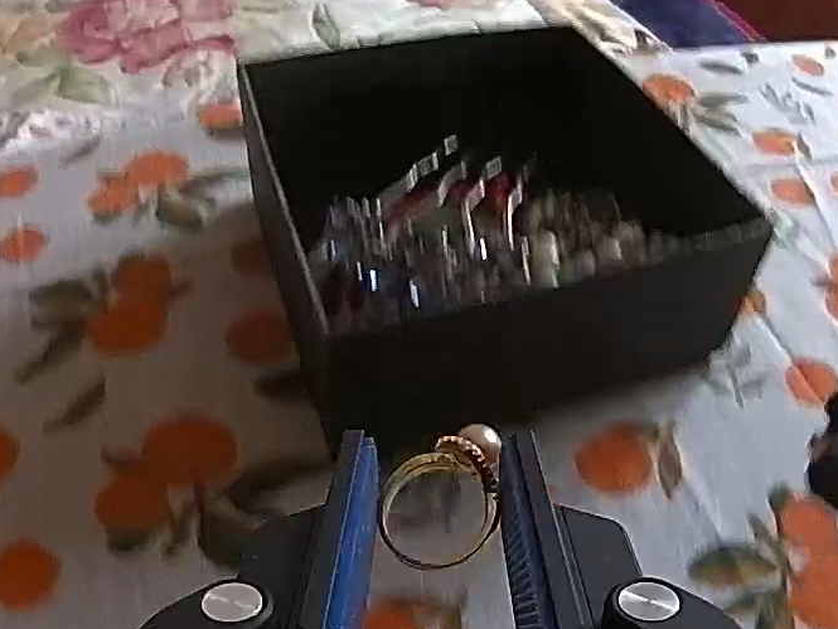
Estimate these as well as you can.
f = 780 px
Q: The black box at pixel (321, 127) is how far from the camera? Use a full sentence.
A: From the look of it, the black box at pixel (321, 127) is 10.5 in from the camera.
